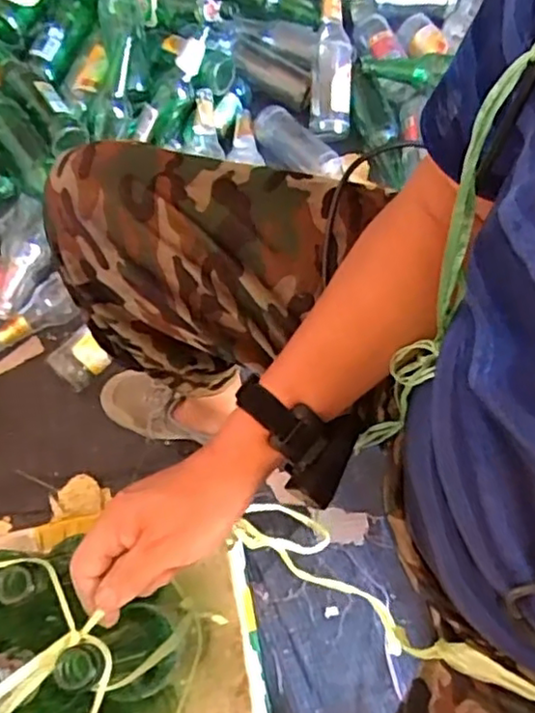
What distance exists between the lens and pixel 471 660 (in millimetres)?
433

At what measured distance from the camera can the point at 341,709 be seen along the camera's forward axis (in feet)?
2.68

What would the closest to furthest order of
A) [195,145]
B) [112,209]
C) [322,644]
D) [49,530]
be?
1. [112,209]
2. [49,530]
3. [322,644]
4. [195,145]

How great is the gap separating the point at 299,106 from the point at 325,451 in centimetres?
91.3

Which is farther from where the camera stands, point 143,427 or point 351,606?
point 143,427

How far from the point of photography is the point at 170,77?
108.6 centimetres

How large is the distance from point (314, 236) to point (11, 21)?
880 millimetres

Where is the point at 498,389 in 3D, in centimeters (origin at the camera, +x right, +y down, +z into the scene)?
(10.9, 1.5, 30.1)

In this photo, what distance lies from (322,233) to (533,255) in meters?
0.25

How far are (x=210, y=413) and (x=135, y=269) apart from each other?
0.36 m

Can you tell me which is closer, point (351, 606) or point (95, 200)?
point (95, 200)

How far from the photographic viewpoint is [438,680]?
47.4 centimetres

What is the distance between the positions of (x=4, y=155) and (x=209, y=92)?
0.35 metres

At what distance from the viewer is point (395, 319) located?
0.44m

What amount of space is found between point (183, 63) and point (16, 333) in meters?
0.51

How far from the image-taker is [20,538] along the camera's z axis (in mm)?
696

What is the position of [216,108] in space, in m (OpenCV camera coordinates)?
(-0.087, -0.435, 1.150)

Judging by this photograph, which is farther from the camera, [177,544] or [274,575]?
[274,575]

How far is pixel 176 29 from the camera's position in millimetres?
1191

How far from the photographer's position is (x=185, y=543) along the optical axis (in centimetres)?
42.5

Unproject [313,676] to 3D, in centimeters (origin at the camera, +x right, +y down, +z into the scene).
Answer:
(6.0, 41.0, 84.0)

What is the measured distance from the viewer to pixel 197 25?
1.16 meters

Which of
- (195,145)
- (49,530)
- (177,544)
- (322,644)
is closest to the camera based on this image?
(177,544)
